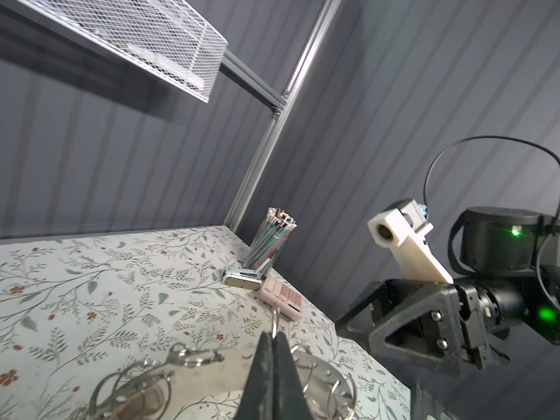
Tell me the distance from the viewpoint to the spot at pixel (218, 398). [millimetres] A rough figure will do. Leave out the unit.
358
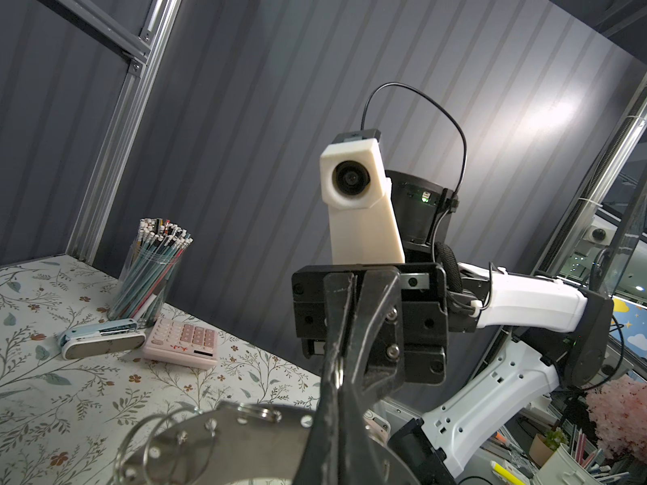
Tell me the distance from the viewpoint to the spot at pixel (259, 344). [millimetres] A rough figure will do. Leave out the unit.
709
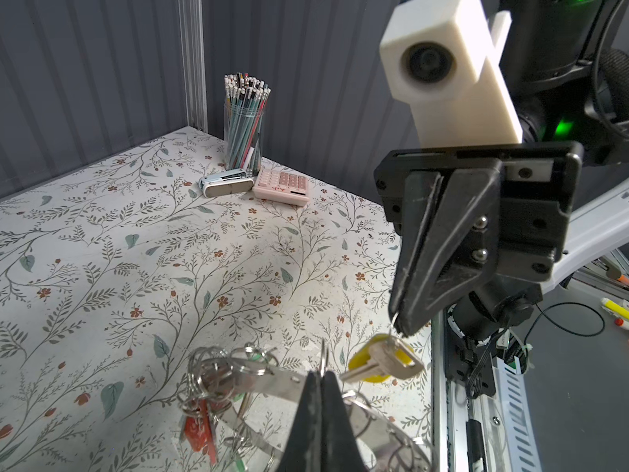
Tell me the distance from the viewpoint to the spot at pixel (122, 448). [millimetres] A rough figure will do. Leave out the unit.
255
